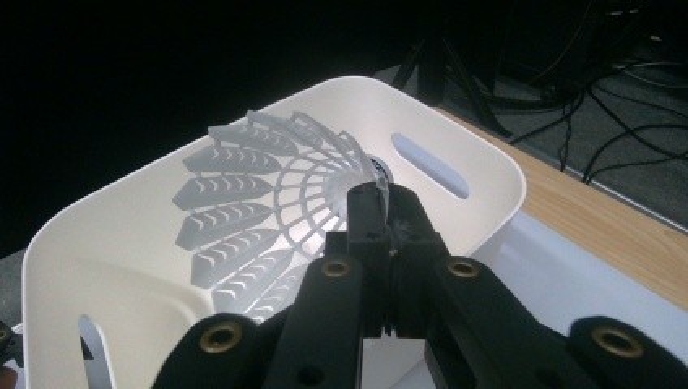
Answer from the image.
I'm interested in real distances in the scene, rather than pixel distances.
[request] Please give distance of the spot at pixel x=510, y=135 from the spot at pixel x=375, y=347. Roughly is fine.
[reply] About 1400 mm
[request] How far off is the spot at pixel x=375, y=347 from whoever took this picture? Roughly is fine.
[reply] About 163 mm
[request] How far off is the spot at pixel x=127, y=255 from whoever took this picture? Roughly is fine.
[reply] About 264 mm
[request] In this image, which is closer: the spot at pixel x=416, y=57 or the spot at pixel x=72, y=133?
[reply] The spot at pixel x=72, y=133
